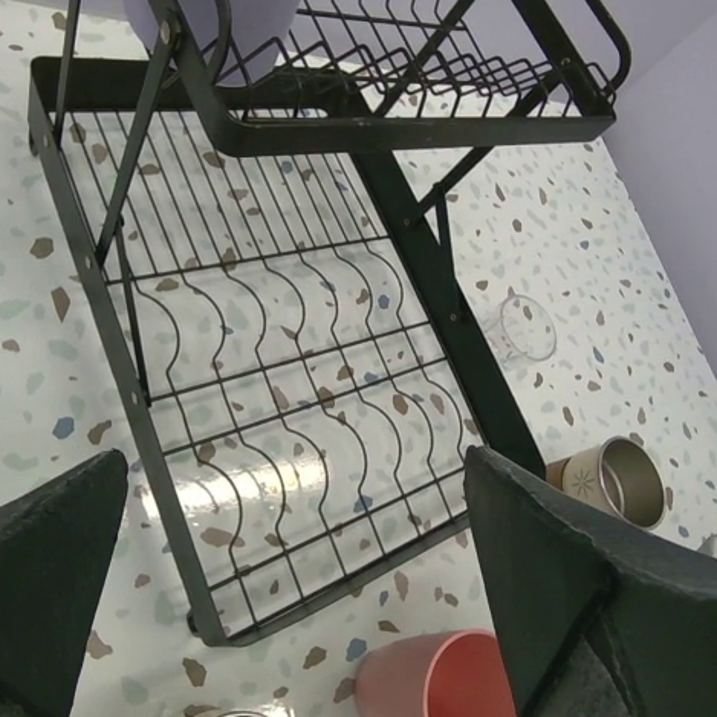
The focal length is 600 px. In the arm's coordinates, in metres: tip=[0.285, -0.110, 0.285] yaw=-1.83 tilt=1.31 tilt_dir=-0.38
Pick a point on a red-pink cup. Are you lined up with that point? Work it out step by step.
Red-pink cup: at (457, 688)
Spot straight below the gripper: (128, 568)
Error right in the image ≈ 0.206 m
Error up in the image ≈ -0.071 m
Image right, in the arm's axes = (cos(yaw), sin(yaw)) = (cos(-1.83), sin(-1.83)) = (-0.256, -0.967)
Image up, in the arm's axes = (-sin(yaw), cos(yaw)) = (0.967, -0.256)
Move = error right * image right + error up * image up = 0.206 * (-0.256, -0.967) + (-0.071) * (0.967, -0.256) = (-0.121, -0.181) m
Goal = tip + move = (0.285, -0.110) + (-0.121, -0.181) = (0.164, -0.291) m
Length of the move = sqrt((-0.121)^2 + (-0.181)^2) = 0.218 m
Lined up (within 0.02 m)? 0.218 >= 0.02, so no
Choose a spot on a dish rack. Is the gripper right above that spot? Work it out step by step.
Dish rack: at (308, 375)
Spot straight below the gripper: (128, 568)
Error right in the image ≈ 0.121 m
Error up in the image ≈ 0.154 m
Image right, in the arm's axes = (cos(yaw), sin(yaw)) = (cos(-1.83), sin(-1.83)) = (-0.256, -0.967)
Image up, in the arm's axes = (-sin(yaw), cos(yaw)) = (0.967, -0.256)
Move = error right * image right + error up * image up = 0.121 * (-0.256, -0.967) + 0.154 * (0.967, -0.256) = (0.118, -0.156) m
Goal = tip + move = (0.285, -0.110) + (0.118, -0.156) = (0.403, -0.266) m
Length of the move = sqrt(0.118^2 + (-0.156)^2) = 0.196 m
Lined up (within 0.02 m)? 0.196 >= 0.02, so no
